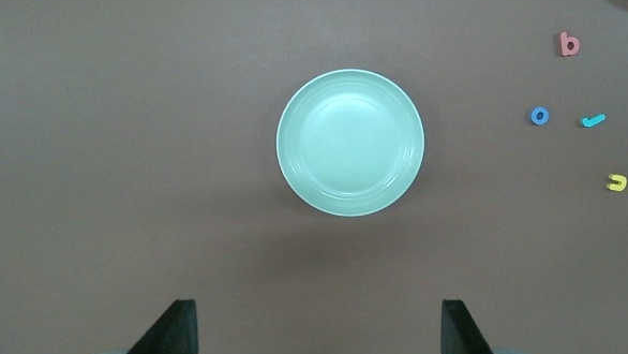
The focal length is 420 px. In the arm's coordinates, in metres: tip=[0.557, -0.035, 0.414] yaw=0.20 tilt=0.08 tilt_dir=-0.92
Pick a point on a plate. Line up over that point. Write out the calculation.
Plate: at (350, 131)
Where the gripper would land: (328, 149)
Offset right in the image ≈ 0.031 m
Offset up in the image ≈ 0.024 m
Image right, in the arm's axes = (cos(yaw), sin(yaw)) = (cos(0.20), sin(0.20)) = (0.980, 0.199)
Image up, in the arm's axes = (-sin(yaw), cos(yaw)) = (-0.199, 0.980)
Move = offset right × image right + offset up × image up = 0.031 × (0.980, 0.199) + 0.024 × (-0.199, 0.980) = (0.026, 0.030) m
Target = tip + move = (0.557, -0.035) + (0.026, 0.030) = (0.583, -0.005) m
Length of the move = √(0.026² + 0.030²) = 0.040 m
Lined up to begin with (within 0.02 m)? 0.040 ≥ 0.02, so no
